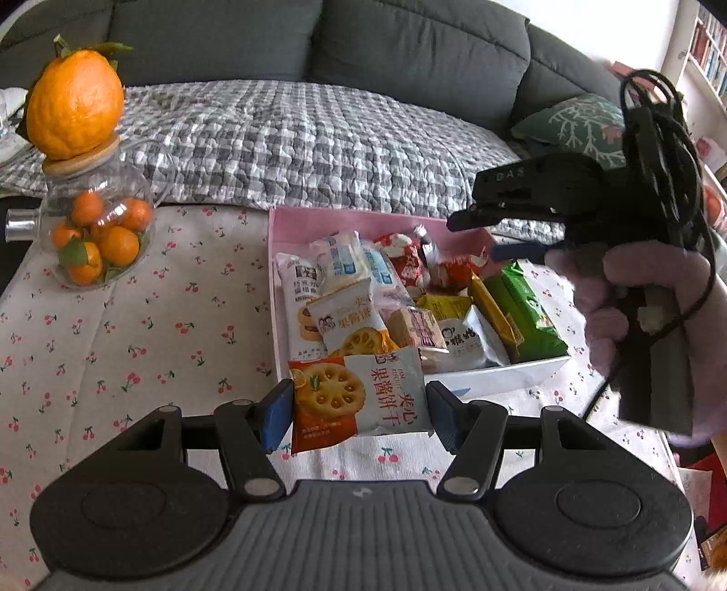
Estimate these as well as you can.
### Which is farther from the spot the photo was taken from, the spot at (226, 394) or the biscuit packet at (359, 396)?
The spot at (226, 394).

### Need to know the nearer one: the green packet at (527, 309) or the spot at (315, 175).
The green packet at (527, 309).

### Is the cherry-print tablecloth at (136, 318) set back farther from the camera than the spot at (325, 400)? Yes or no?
Yes.

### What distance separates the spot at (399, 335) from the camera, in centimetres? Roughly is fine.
24 centimetres.

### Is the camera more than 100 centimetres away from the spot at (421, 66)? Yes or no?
No.

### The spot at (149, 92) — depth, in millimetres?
520 millimetres.

